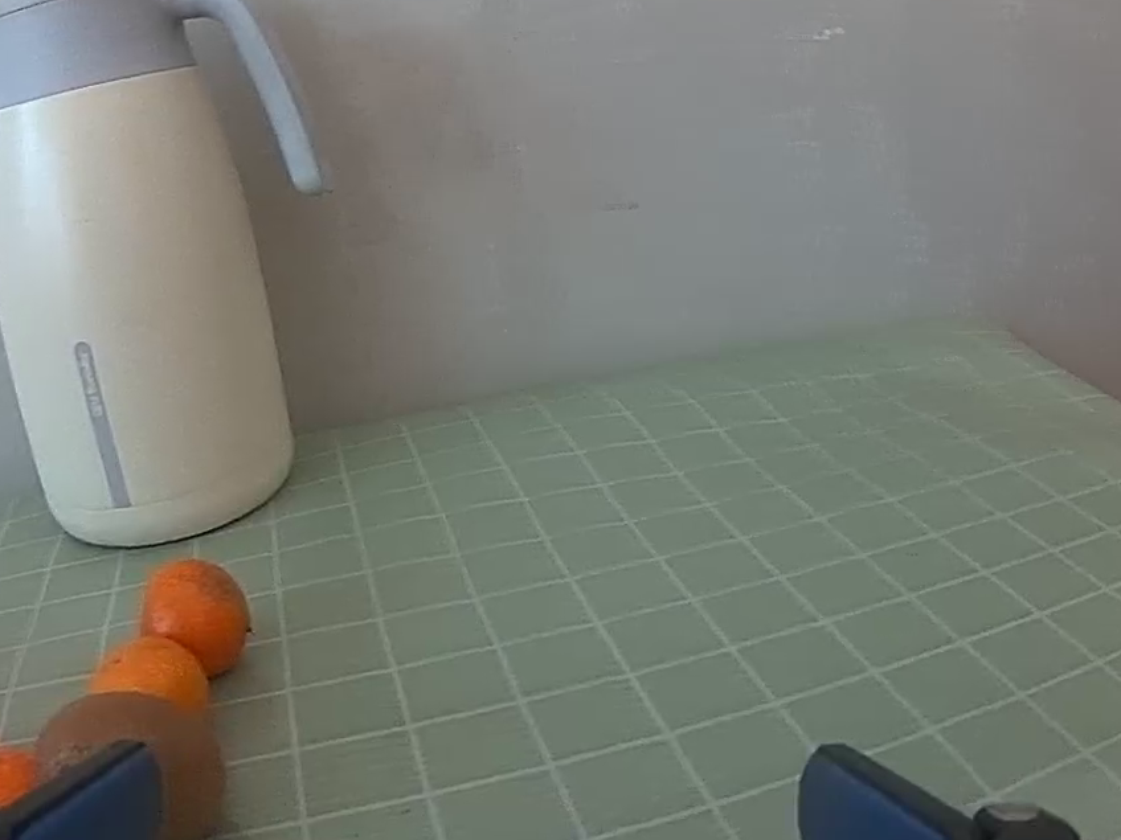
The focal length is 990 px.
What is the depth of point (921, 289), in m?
0.607
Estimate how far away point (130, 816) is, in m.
0.115
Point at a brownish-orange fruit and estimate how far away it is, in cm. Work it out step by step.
Pixel: (193, 602)
Opposite edges: (147, 580), (245, 640)
Size in the image = √((245 - 147)² + (640 - 580)²) = 115 px
Physical size ≈ 4.0 cm
Depth = focal length × physical size / size in the image = 990 × 4.0 / 115 = 34.4 cm
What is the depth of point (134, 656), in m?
0.294
